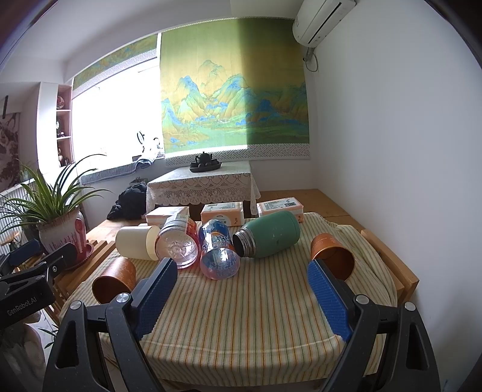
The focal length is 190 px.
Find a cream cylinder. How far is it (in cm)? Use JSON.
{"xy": [134, 241], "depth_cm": 32.8}
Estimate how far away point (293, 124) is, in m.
1.617
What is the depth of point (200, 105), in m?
1.563
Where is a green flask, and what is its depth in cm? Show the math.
Pixel: (268, 234)
Edge pixels: (259, 217), (273, 254)
Size in pixels = √((273 − 259)² + (254 − 217)²) = 40 px
Physical size ≈ 7.4 cm
Depth = focal length × physical size ÷ size in pixels = 190 × 7.4 ÷ 40 = 35.1 cm
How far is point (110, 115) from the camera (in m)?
2.084
